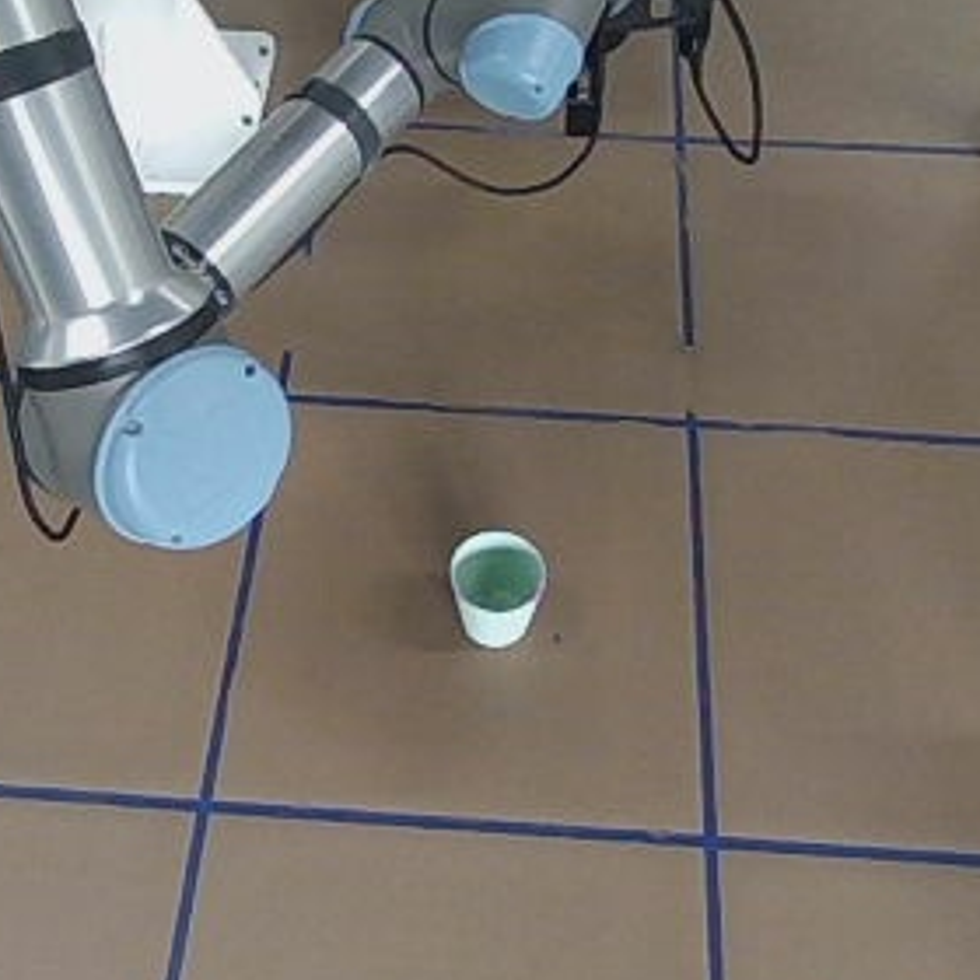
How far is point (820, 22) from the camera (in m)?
1.583
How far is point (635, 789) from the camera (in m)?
1.031
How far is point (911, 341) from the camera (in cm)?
130.1
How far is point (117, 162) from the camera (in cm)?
67.8
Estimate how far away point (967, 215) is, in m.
1.399
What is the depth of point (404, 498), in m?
1.187
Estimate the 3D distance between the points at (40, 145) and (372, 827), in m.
0.597
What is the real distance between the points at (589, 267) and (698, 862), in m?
0.619
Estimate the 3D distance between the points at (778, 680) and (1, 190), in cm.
74.0
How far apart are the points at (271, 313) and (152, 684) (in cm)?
40.9
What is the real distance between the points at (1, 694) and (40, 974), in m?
0.232
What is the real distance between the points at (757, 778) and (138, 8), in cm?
94.4
